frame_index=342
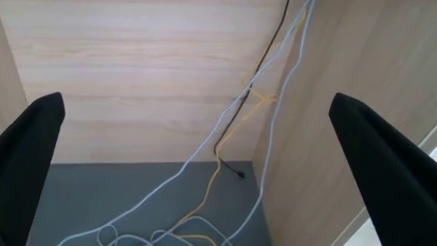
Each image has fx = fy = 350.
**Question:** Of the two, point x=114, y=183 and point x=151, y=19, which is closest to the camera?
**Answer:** point x=151, y=19

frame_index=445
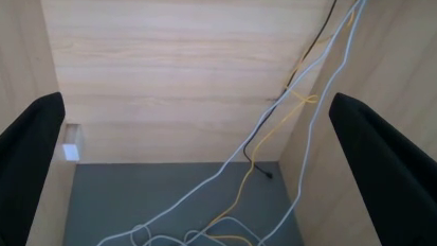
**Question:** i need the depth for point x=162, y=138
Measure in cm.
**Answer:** 117.0

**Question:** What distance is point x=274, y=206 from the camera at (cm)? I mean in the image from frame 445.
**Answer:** 125.1

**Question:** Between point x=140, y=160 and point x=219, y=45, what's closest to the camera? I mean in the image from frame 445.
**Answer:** point x=219, y=45

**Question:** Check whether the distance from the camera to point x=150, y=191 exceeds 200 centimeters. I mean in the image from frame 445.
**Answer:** No.

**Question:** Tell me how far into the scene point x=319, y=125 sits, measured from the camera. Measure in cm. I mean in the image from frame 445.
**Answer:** 109.2

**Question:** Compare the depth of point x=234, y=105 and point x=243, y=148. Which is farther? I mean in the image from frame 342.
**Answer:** point x=243, y=148

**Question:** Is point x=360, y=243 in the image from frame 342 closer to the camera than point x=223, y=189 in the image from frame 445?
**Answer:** Yes.

